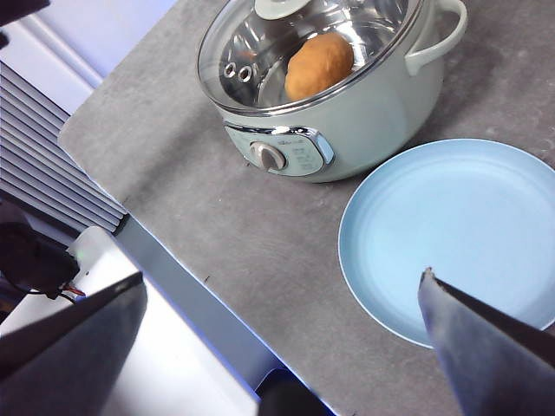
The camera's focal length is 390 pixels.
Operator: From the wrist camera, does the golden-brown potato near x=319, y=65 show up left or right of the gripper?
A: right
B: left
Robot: A
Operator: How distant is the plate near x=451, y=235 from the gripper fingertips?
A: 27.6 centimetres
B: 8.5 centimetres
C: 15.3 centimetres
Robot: A
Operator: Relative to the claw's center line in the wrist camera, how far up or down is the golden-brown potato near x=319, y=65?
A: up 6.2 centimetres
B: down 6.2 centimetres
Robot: A
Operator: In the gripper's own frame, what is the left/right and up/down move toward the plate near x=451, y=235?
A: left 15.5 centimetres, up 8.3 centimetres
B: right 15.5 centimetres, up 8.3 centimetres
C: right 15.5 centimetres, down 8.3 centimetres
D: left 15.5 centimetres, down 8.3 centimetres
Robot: C
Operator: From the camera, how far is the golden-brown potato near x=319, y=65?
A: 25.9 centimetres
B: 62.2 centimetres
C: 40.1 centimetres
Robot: C
